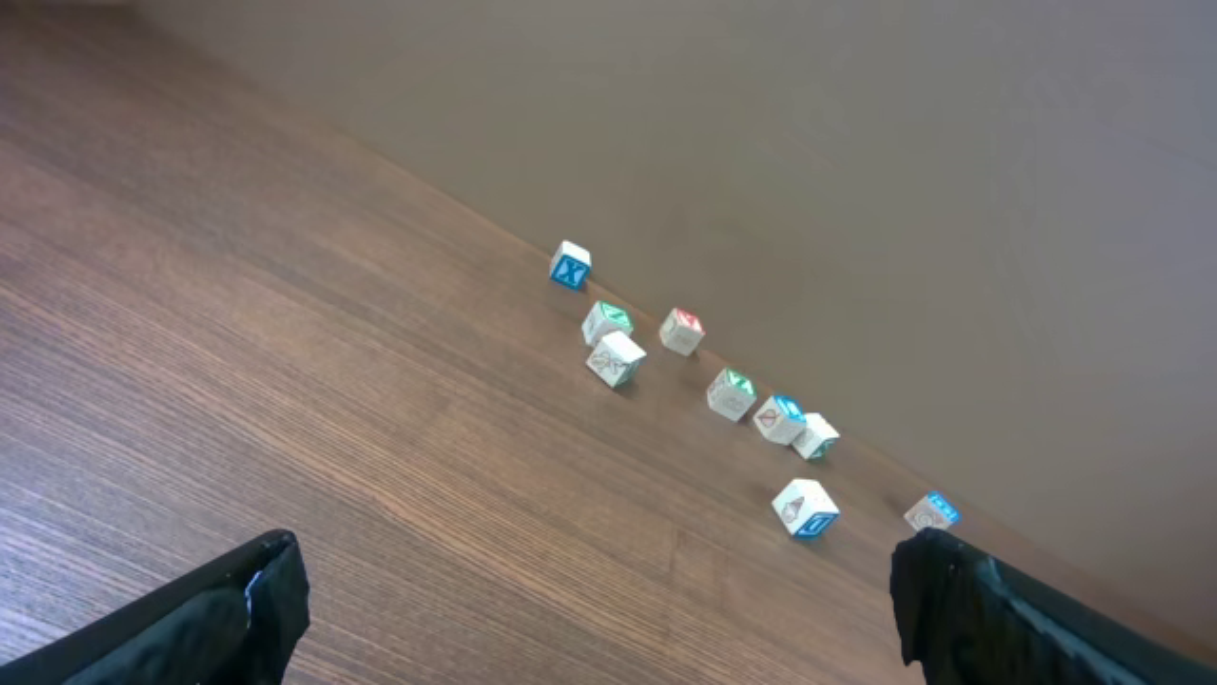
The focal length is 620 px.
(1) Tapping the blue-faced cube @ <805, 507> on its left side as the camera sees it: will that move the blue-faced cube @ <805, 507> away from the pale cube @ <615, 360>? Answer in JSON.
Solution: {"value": "yes"}
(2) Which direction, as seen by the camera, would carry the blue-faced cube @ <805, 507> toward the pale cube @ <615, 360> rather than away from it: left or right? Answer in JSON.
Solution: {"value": "left"}
